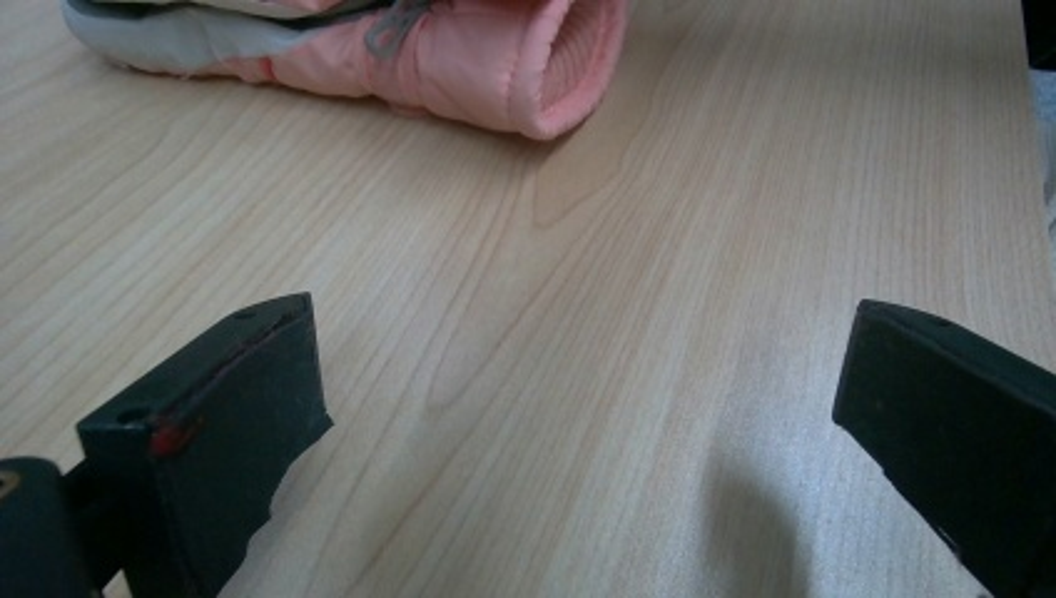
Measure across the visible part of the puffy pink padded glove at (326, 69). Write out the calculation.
Real size ≈ 16.7 cm
Opposite edges: (148, 69), (611, 69)
Size in the image = 611 - 148 = 463 px
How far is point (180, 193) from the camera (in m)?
0.16
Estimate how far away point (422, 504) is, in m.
0.11
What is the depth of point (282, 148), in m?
0.17
